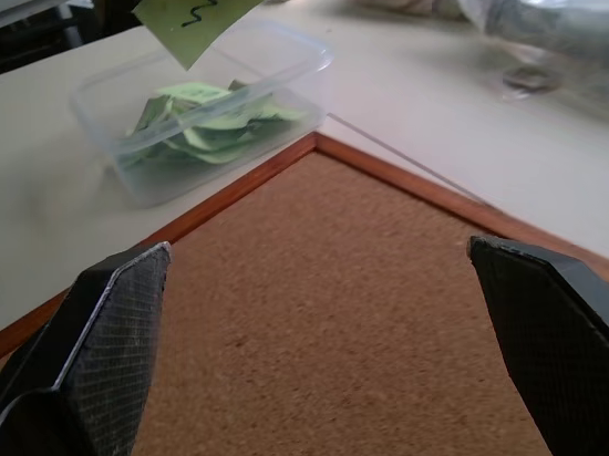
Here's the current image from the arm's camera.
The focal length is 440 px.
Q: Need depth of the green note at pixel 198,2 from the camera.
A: Roughly 27.8 cm.
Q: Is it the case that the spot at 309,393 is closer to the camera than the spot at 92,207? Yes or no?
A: Yes.
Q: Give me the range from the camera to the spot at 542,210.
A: Roughly 25.2 cm.
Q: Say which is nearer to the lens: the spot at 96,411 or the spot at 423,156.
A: The spot at 96,411.
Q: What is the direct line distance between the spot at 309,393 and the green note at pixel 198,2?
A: Roughly 24.6 cm.
